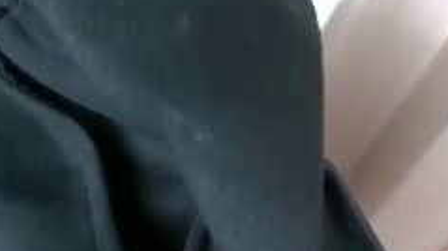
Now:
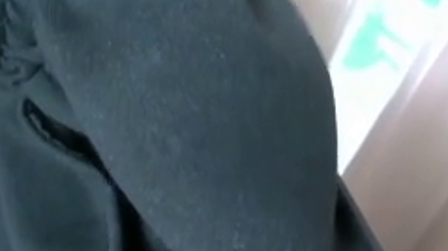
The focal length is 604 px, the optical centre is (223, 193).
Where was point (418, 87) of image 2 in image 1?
out of view
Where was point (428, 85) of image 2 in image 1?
out of view
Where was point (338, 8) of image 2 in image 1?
out of view
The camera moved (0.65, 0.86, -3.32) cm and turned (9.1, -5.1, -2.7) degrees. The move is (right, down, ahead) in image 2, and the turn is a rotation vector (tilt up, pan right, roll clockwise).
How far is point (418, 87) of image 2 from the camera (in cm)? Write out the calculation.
Match in image 1: out of view, so can't triangulate
Estimated depth ≈ 65.9 cm
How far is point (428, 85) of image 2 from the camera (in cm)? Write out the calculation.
Match in image 1: out of view, so can't triangulate
Estimated depth ≈ 65.4 cm
